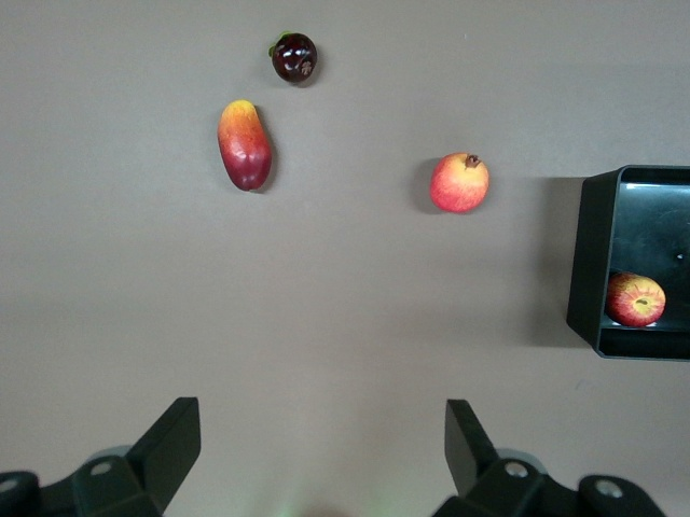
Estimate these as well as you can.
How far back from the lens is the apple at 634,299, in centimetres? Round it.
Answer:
The camera is 55 cm from the apple at 634,299.
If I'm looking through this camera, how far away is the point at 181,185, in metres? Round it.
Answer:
Roughly 0.62 m.
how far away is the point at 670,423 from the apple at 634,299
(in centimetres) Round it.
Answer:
I get 25 cm.
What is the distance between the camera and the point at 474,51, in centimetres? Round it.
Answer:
The depth is 57 cm.
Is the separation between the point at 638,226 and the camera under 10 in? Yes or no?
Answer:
no
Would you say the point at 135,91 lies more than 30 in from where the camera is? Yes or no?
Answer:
no
